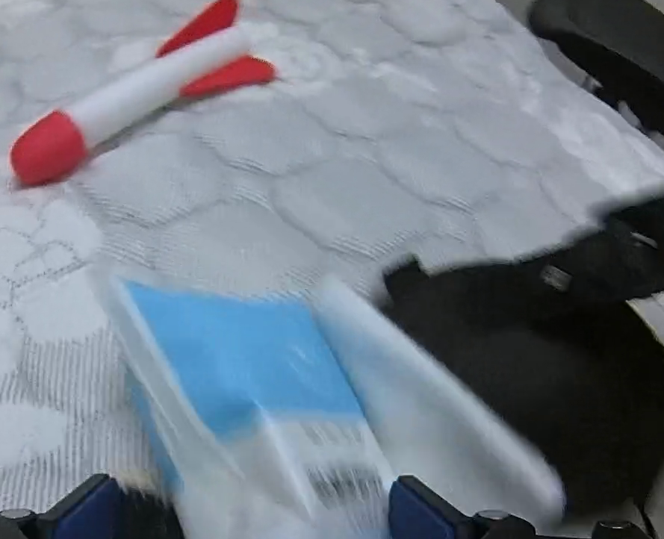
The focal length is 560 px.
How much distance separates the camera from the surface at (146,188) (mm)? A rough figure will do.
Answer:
281 mm.
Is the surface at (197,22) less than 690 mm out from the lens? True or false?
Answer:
True.
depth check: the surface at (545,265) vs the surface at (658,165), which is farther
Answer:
The surface at (658,165).
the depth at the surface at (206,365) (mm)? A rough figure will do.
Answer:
150 mm.
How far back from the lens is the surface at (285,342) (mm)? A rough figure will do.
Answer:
174 mm.
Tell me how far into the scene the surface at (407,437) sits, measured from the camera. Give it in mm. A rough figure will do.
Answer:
171 mm.
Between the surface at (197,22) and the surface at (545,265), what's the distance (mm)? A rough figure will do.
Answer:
264 mm.
